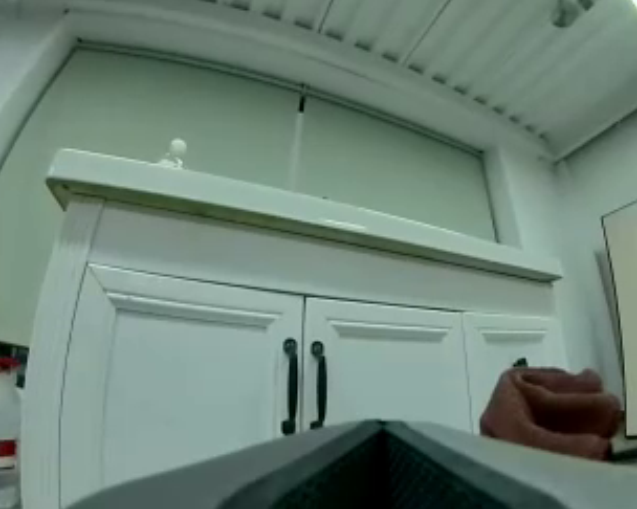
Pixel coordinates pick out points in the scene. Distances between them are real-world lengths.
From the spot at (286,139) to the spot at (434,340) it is 1.85m.
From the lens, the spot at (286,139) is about 2.05m away.
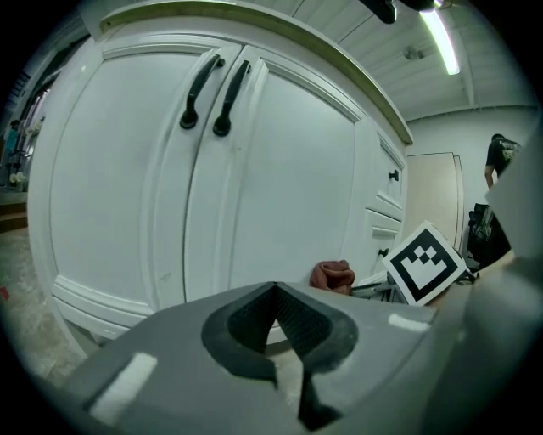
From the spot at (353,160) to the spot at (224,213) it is 0.23m.
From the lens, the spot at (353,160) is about 0.20m away.
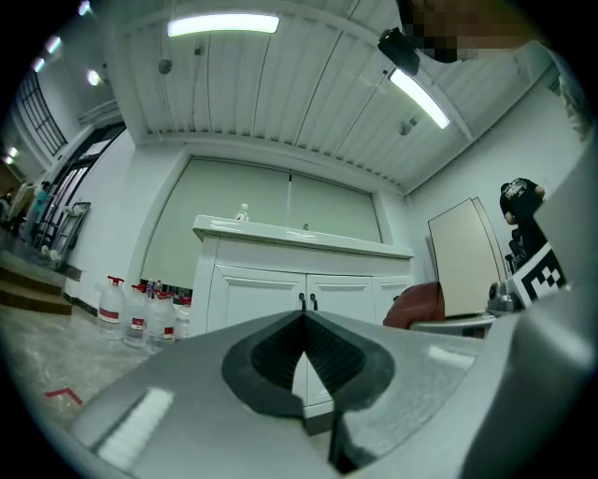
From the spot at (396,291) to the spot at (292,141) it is 2.48m.
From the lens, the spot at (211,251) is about 0.39m away.
